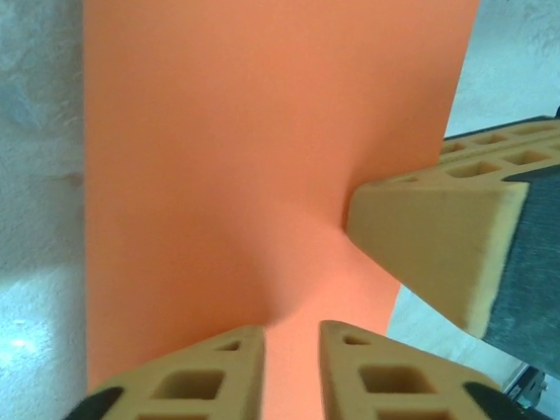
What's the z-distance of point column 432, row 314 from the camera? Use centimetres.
26.4
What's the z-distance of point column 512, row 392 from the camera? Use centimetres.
43.9
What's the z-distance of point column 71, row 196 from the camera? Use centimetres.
10.5
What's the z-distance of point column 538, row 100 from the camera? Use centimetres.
28.9
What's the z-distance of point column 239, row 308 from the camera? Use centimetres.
10.5
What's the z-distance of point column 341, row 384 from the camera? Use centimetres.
6.5
